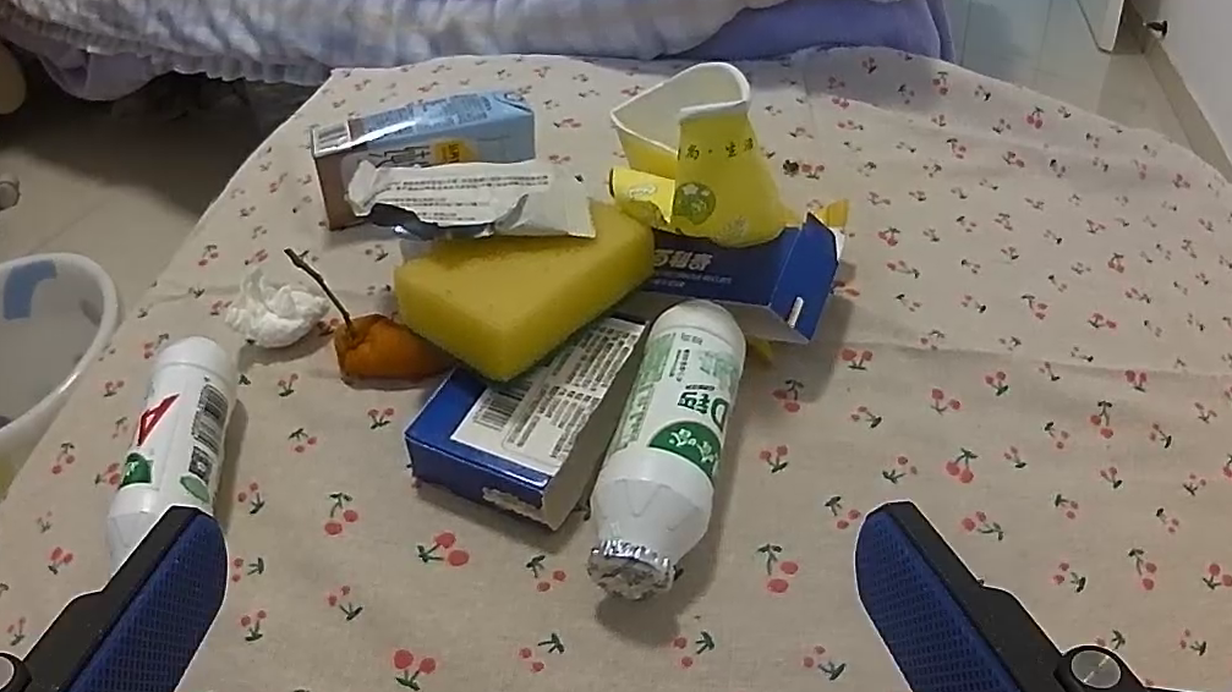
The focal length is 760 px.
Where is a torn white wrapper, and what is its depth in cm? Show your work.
Position in the image: (510, 201)
Edge pixels: (347, 195), (588, 201)
Span in the image = √((588 - 347)² + (201 - 195)²) = 241 px
True span ≈ 9.8 cm
Depth = focal length · true span / span in the image = 760 · 9.8 / 241 = 30.9 cm
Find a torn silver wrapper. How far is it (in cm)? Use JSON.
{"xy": [625, 570], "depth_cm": 20.7}
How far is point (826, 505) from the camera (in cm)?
24.4
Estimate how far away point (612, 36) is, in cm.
54.7
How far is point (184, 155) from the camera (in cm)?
120.6
